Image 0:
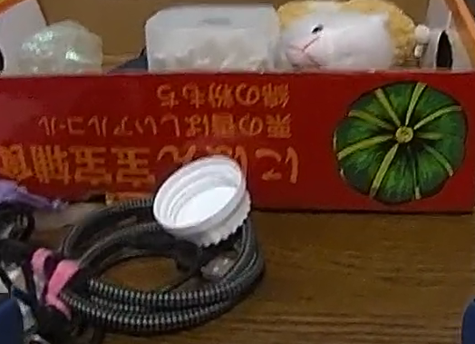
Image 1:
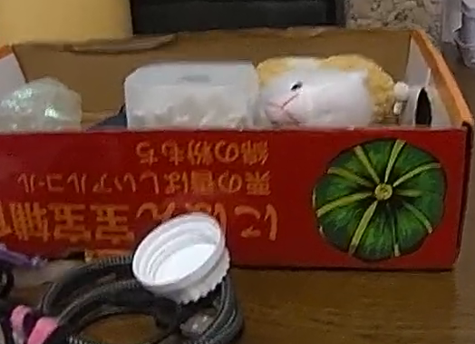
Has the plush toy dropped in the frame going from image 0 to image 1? yes
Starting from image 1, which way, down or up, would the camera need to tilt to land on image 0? down
